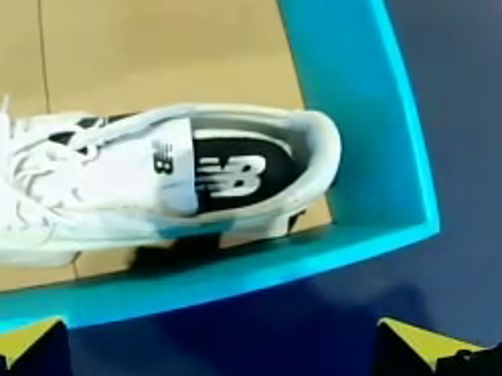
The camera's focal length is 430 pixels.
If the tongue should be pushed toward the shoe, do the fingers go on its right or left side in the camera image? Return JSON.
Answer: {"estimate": "right"}
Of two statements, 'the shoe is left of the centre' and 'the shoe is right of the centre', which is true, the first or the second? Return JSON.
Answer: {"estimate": "the first"}
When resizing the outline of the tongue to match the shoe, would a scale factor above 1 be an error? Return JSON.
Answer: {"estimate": "no"}
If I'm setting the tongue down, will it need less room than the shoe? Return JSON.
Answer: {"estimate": "yes"}
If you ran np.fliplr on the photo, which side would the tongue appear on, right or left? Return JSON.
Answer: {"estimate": "right"}
